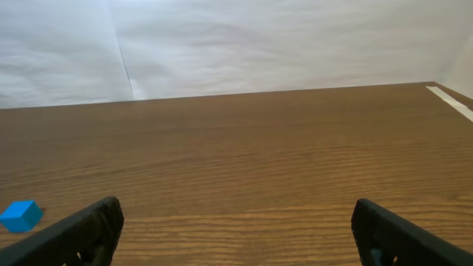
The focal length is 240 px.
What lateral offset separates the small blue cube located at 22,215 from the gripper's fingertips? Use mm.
Left 261 mm
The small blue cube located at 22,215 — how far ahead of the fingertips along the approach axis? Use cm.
Approx. 13.2 cm
